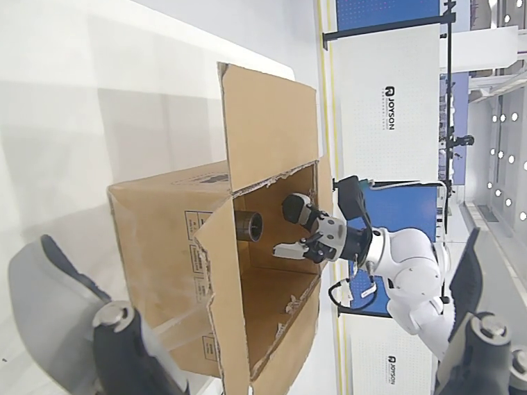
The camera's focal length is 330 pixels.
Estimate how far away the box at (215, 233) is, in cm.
36.4
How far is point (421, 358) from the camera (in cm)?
371.3
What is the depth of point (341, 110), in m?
3.312
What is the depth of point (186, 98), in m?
0.488
